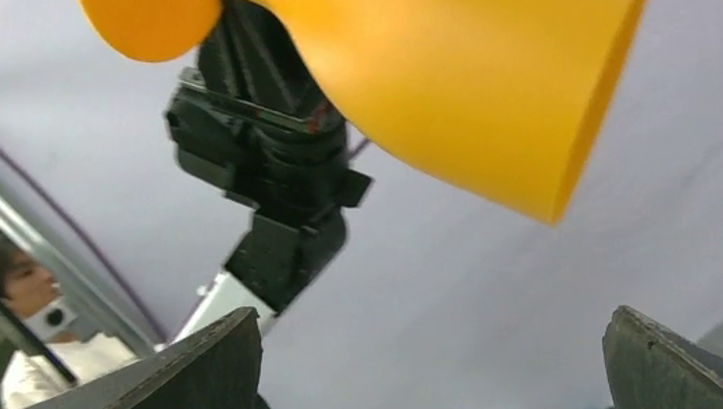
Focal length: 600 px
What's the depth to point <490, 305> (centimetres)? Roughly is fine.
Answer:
81
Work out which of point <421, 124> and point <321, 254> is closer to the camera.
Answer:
point <421, 124>
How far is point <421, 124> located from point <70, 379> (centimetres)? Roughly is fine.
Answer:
80
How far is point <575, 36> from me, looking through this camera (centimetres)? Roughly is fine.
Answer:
14
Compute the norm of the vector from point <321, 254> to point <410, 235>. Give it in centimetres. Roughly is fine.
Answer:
36
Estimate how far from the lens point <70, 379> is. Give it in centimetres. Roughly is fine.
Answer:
81
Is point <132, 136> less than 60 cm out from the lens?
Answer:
No.
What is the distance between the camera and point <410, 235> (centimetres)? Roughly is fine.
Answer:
81
